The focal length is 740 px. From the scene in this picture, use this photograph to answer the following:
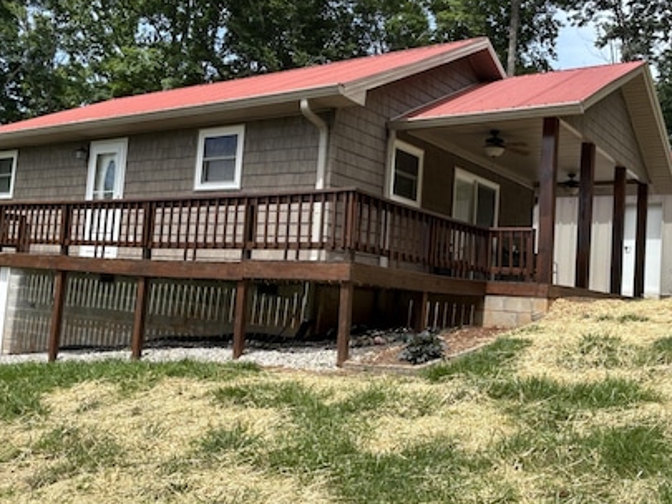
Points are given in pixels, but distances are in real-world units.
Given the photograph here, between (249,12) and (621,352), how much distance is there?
79.9 ft

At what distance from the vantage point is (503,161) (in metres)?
13.3

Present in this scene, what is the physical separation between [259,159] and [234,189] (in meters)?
0.67

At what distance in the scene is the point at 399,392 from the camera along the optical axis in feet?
18.8

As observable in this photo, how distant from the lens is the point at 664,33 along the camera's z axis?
29305mm

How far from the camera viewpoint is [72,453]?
472cm

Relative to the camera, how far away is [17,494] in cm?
413

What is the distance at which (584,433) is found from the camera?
13.9 feet

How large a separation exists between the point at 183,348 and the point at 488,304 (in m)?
4.11

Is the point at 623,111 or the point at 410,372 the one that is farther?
the point at 623,111

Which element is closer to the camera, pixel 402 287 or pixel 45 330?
pixel 402 287

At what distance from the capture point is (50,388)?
6.75 meters

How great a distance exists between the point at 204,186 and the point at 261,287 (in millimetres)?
1867

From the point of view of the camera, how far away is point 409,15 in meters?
27.9

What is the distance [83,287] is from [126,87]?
51.9 feet

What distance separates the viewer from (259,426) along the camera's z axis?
4970 millimetres

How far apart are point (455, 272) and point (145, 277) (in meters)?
4.03

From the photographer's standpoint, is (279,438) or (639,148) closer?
(279,438)

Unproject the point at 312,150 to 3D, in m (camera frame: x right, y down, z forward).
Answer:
(-0.32, -1.43, 10.33)

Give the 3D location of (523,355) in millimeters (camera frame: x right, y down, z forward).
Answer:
(1702, 939, 6647)

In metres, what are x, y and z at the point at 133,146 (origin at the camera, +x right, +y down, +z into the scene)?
(-3.46, -1.81, 12.81)

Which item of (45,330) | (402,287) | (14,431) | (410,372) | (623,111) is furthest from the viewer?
(45,330)

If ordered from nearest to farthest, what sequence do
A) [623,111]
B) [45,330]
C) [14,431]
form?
1. [14,431]
2. [623,111]
3. [45,330]
